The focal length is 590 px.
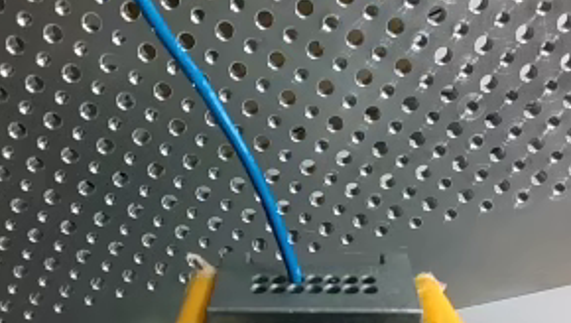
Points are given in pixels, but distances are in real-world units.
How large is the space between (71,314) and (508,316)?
0.27 m

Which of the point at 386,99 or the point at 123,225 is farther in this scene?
the point at 123,225

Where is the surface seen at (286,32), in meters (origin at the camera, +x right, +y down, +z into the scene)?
(0.001, -0.063, 0.296)

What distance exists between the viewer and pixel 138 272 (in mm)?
351

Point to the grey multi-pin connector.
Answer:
[312, 292]

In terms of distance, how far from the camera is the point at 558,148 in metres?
0.32

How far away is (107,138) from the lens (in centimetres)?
31.8

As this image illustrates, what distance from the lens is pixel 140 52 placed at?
30.0 centimetres

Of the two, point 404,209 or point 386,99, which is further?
point 404,209

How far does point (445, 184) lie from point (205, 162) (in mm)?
133

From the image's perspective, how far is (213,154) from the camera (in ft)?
1.05

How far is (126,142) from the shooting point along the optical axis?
12.53 inches

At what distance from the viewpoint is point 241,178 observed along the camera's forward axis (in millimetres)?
325

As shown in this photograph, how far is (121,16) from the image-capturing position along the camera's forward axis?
0.962 ft

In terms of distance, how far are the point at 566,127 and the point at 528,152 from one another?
22 mm

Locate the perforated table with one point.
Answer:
[497,99]

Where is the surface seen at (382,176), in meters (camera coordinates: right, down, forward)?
(0.054, 0.008, 0.323)

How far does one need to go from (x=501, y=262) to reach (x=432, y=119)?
0.10 metres

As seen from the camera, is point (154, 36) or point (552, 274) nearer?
point (154, 36)

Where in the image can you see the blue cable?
(221, 115)
